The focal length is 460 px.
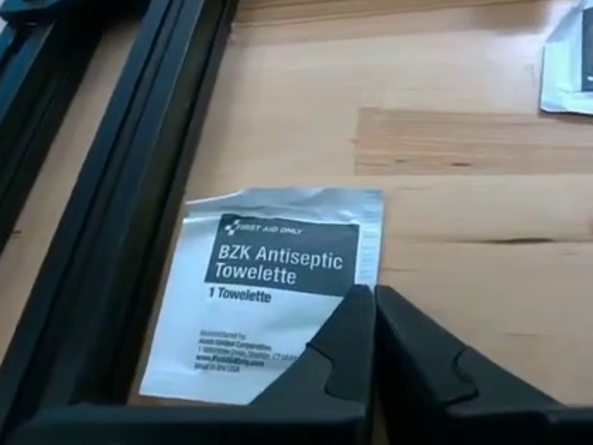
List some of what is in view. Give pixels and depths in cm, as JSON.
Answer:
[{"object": "silver-white antiseptic towelette packet", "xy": [261, 280], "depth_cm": 10.4}, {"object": "black frame rail", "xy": [64, 259], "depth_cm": 10.3}]

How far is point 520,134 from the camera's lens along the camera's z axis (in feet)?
0.345

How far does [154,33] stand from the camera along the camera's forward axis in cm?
13.1

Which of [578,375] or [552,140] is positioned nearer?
[578,375]

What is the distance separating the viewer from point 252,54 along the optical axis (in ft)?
0.459

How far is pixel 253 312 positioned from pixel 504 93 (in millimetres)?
81

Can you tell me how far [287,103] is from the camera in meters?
0.127

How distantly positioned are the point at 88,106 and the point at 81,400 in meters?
0.088

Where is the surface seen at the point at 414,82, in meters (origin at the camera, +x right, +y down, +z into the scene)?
(0.031, -0.037, 0.120)

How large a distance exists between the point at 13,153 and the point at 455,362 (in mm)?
126

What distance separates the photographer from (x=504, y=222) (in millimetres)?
97

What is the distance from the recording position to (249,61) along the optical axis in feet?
0.456

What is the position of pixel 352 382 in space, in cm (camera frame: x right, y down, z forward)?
(0.8, 2.2, 6.2)

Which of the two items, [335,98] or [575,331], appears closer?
[575,331]

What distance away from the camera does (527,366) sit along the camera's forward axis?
0.083 metres

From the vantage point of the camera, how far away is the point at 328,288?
0.327ft
